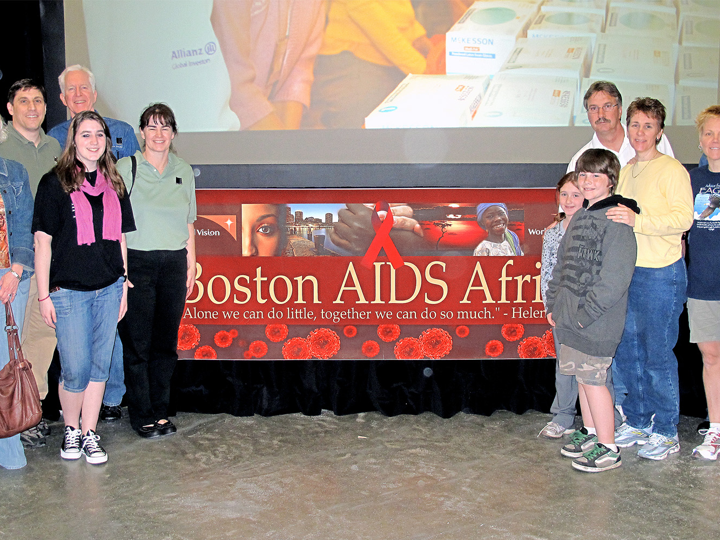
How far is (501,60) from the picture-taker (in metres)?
3.34

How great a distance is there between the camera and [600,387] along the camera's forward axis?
2.44 m

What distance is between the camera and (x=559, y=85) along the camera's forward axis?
10.9 feet

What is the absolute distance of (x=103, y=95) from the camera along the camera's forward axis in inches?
135

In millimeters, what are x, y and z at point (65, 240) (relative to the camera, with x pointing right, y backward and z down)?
(-1085, -2435, -111)

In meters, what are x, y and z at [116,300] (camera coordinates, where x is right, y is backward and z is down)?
(-0.94, -2.56, 0.12)

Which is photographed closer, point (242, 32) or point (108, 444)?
point (108, 444)

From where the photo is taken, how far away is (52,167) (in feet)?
9.36

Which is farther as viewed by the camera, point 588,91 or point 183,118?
point 183,118

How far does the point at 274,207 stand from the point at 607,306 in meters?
1.65

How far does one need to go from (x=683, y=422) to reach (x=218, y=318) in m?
2.26

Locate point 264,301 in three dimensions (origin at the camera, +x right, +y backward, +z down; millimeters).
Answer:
(-470, -3244, 155)

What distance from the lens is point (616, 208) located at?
2326 millimetres

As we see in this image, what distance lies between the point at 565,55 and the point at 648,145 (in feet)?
3.29

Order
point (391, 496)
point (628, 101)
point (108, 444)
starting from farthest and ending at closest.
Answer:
point (628, 101)
point (108, 444)
point (391, 496)

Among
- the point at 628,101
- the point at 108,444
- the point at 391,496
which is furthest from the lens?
the point at 628,101

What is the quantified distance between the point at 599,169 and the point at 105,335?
196 cm

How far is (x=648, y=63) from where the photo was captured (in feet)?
10.9

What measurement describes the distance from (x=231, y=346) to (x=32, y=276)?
0.95 meters

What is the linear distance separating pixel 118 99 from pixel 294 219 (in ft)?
3.78

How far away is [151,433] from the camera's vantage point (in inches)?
113

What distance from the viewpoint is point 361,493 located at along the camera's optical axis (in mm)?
2258

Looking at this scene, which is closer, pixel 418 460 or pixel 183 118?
pixel 418 460
